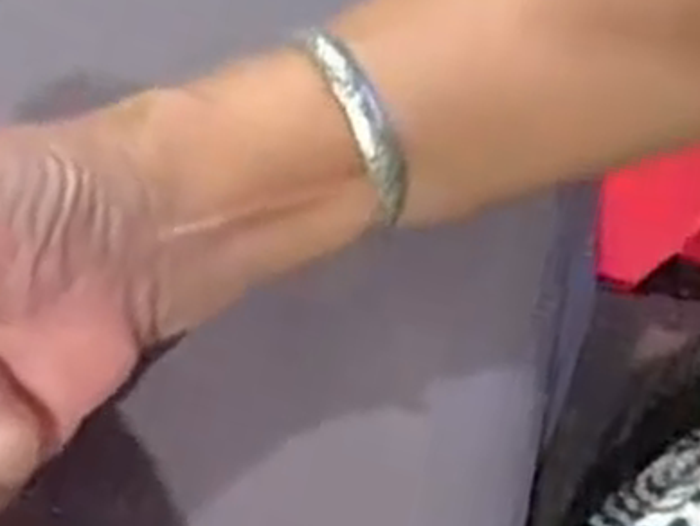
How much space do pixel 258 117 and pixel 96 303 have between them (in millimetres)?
58

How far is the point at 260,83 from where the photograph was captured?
30.6 cm

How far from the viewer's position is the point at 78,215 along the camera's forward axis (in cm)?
26.9

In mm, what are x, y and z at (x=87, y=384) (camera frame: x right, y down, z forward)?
(-57, 27, 286)

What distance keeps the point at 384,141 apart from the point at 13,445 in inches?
4.33

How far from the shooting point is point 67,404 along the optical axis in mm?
284

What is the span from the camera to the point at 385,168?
314 mm

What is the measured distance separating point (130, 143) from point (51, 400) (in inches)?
2.33

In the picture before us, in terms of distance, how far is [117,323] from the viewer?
286 mm

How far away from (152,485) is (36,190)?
96 millimetres

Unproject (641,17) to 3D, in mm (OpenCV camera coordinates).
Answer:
(69, -59, 326)

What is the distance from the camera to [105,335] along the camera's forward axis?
285mm

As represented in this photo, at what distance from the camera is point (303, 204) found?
1.012 feet

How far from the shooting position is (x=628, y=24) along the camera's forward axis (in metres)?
0.326

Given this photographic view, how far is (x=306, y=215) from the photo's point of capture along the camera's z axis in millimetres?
310

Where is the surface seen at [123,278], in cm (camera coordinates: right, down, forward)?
(-4.9, 0.3, 28.5)
